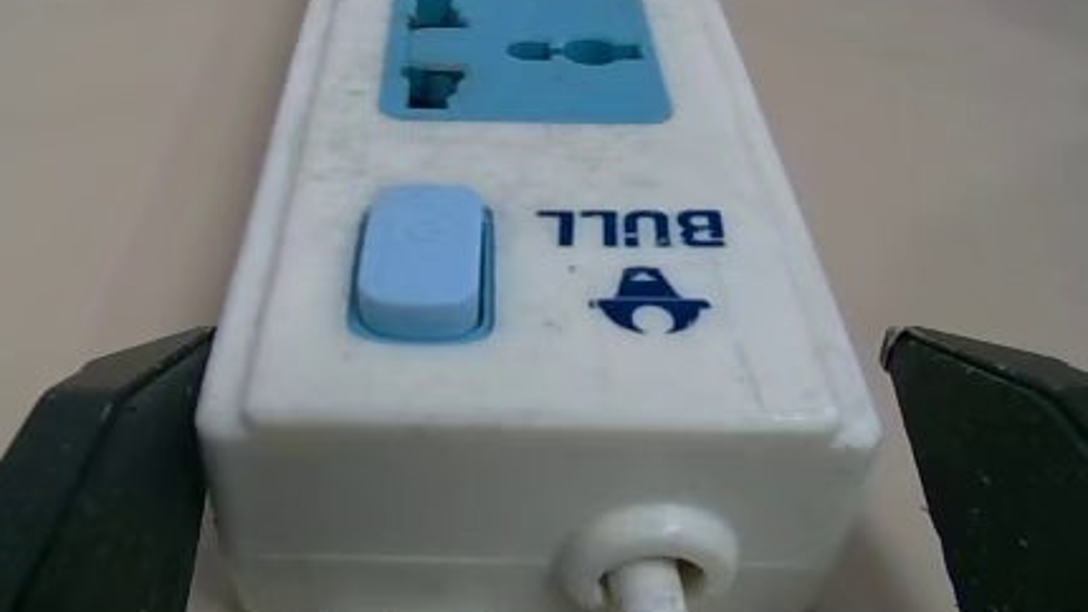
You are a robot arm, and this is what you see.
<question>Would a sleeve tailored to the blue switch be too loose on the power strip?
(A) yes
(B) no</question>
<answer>B</answer>
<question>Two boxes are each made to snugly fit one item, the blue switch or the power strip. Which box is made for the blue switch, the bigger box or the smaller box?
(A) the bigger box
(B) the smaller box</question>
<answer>B</answer>
